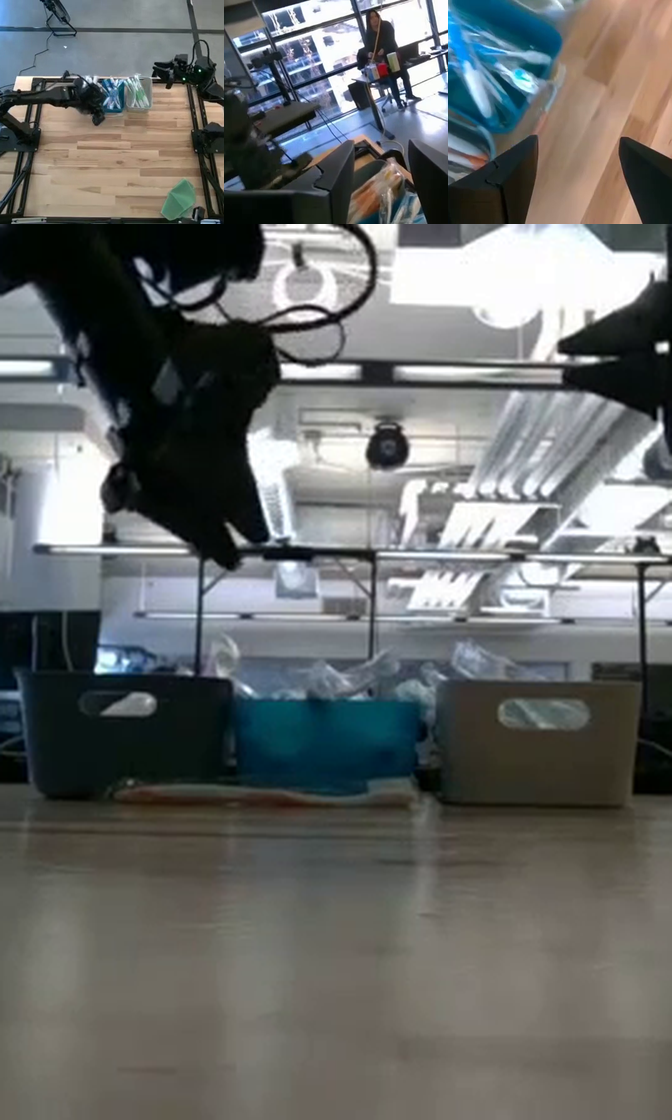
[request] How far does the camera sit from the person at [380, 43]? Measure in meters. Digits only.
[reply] 2.69
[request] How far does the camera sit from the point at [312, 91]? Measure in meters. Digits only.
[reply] 3.78
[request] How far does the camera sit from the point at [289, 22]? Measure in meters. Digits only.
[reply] 3.51
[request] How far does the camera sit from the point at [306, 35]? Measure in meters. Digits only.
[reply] 3.59
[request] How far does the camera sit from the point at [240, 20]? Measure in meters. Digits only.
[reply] 3.15
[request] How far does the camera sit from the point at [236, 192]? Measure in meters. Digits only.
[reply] 0.04
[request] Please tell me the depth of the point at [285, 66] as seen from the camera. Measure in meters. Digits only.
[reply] 3.64
